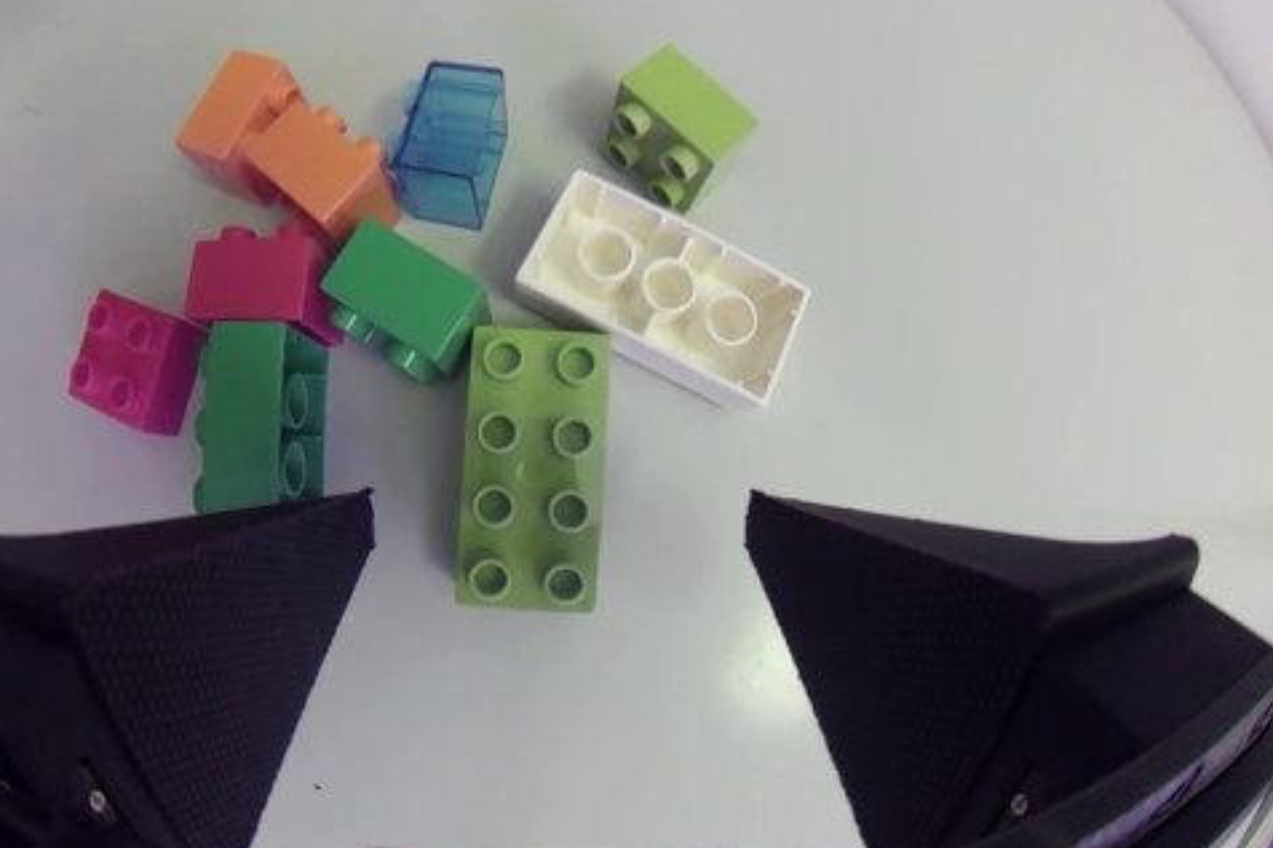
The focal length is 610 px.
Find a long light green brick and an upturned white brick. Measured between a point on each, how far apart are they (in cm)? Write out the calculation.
Long light green brick: at (533, 466), depth ≈ 12.9 cm
Upturned white brick: at (667, 284), depth ≈ 14.2 cm
Offset in the image plane ≈ 5.1 cm
Depth offset = 14.2 − 12.9 = 1.3 cm
Distance = √(offset in the image plane² + depth offset²) = √(5.1² + 1.3²) = 5.3 cm
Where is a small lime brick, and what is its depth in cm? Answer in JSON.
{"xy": [683, 119], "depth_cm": 13.5}
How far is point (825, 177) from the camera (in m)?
0.170
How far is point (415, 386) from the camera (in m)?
0.151
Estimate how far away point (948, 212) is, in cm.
17.1
